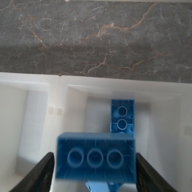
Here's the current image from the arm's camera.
1. What is the separation between the fingertips and the blue brick at pixel (95, 154)? Use a full sentence.
The blue brick at pixel (95, 154) sits 2.5cm from the gripper's fingertips.
